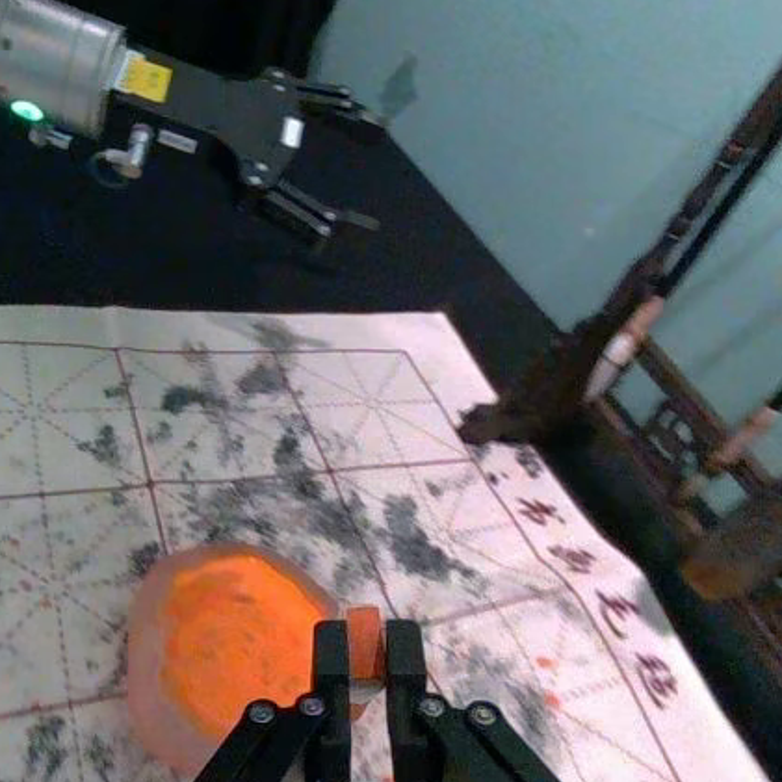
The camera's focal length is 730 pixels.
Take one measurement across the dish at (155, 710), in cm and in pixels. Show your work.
Physical span: about 9.0 cm
Edges: (129, 701), (305, 574)
Span in the image = sqrt((305 - 129)^2 + (701 - 574)^2) = 217 px
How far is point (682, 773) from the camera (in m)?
0.323
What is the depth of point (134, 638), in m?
0.283
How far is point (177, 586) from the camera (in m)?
0.304
